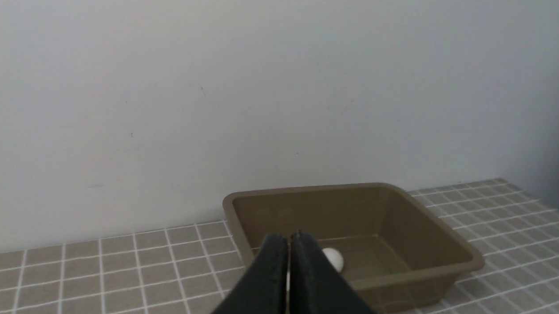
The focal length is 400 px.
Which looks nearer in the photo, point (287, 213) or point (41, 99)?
point (41, 99)

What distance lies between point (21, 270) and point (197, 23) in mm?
397

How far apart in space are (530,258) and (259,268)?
30.15 inches

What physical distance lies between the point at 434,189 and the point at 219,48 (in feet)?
1.939

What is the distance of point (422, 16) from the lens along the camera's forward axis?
0.631 m

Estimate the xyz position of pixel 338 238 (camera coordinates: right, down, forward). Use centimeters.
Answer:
(9.7, 13.5, 66.3)

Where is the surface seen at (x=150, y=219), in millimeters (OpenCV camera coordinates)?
(-203, 99, 633)

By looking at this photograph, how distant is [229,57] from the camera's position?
21.48 inches

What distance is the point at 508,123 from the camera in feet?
2.747

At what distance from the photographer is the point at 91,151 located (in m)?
0.543

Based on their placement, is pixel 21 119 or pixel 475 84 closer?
pixel 21 119

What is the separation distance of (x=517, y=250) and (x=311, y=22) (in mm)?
545

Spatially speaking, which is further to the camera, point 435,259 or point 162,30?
point 435,259

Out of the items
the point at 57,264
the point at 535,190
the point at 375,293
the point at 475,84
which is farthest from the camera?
the point at 535,190

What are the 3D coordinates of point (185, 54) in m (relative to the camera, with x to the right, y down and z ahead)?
(-0.122, -0.133, 0.523)

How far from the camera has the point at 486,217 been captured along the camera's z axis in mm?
812

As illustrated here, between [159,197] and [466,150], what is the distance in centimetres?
61.4

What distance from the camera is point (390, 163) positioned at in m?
0.766

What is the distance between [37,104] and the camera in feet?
1.613

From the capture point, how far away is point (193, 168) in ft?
2.018

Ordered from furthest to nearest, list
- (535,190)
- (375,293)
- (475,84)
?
(535,190) → (475,84) → (375,293)

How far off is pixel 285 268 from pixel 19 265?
0.577 m

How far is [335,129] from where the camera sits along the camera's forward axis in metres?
0.678
